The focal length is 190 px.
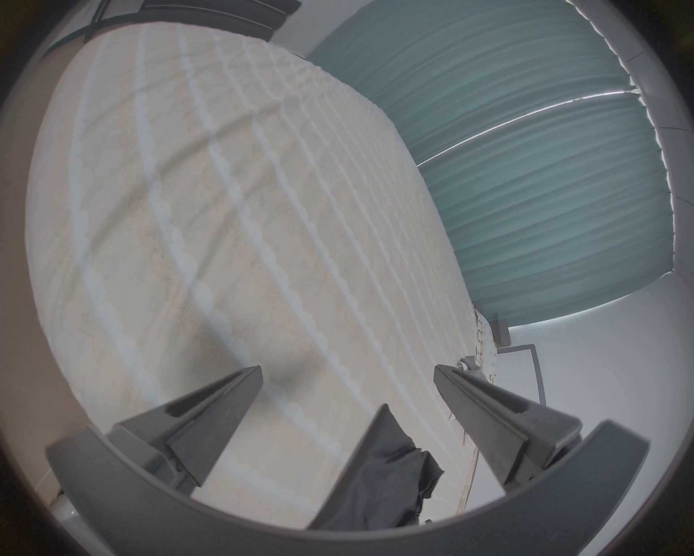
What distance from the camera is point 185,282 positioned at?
0.12 metres

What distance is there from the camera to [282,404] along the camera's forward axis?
0.516 ft

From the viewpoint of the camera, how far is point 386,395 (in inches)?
10.90

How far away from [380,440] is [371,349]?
139mm

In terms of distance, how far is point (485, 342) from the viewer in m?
1.06

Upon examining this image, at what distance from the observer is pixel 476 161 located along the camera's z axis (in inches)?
42.67

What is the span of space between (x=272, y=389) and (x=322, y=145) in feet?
1.29

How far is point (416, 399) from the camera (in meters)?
0.35

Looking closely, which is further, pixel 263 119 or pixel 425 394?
pixel 425 394

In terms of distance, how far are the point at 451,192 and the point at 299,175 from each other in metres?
1.49

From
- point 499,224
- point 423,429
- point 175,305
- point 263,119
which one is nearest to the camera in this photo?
point 175,305

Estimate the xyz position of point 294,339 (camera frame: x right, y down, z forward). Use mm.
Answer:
(-54, 64, 188)

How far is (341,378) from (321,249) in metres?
0.17

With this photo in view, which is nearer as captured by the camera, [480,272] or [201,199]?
[201,199]

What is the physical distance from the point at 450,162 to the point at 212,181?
1.61 m

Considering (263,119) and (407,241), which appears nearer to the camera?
(263,119)

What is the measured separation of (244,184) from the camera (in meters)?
0.18

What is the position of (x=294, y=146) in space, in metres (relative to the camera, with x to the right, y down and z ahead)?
(-0.081, -0.209, 0.256)

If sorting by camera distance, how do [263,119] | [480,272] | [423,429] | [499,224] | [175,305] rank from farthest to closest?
[480,272] > [499,224] > [423,429] > [263,119] > [175,305]

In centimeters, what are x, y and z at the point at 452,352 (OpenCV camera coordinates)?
(38.5, 26.9, 59.7)

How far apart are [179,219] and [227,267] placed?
0.06 metres

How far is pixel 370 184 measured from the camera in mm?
416

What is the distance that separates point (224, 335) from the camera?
0.457 ft
